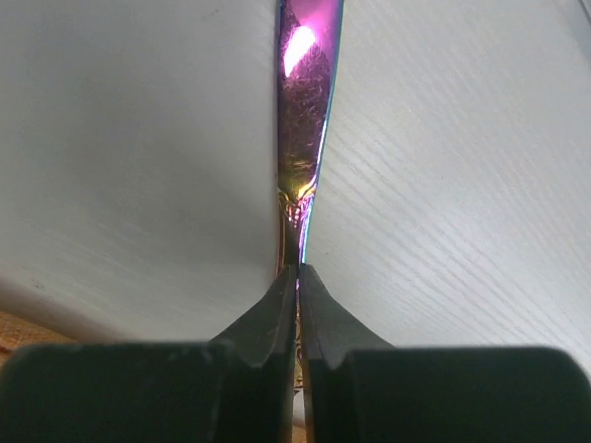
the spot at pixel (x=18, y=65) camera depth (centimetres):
11.2
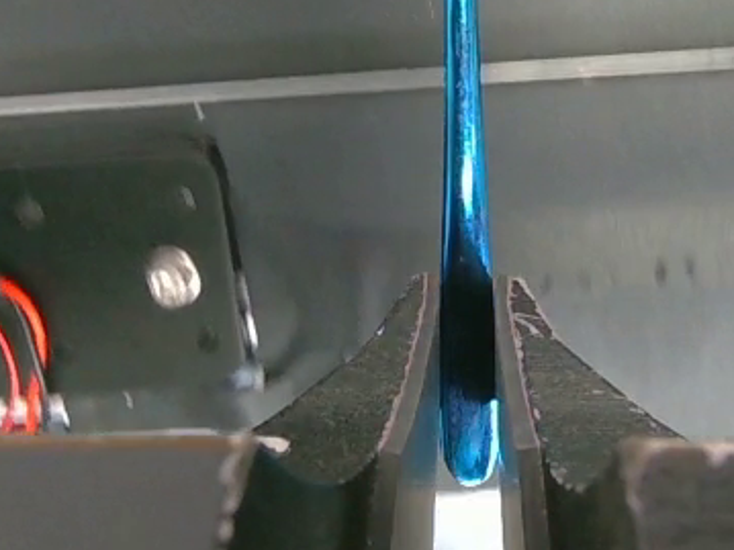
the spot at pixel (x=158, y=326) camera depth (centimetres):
24.2
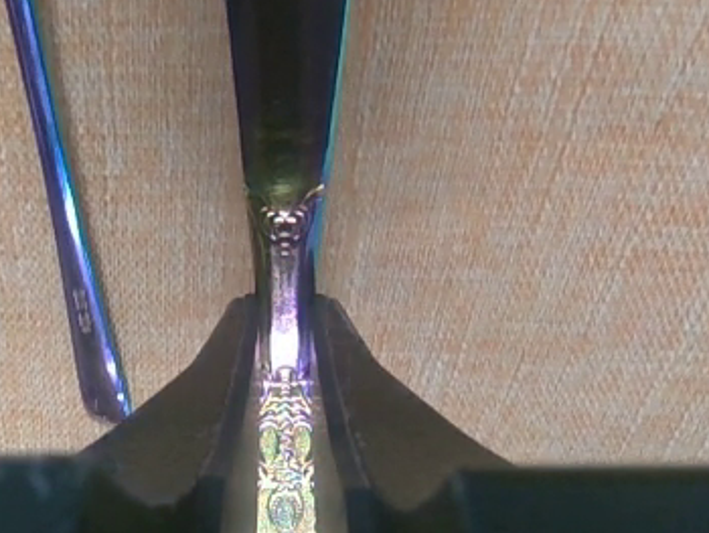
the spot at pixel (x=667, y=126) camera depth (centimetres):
14.7
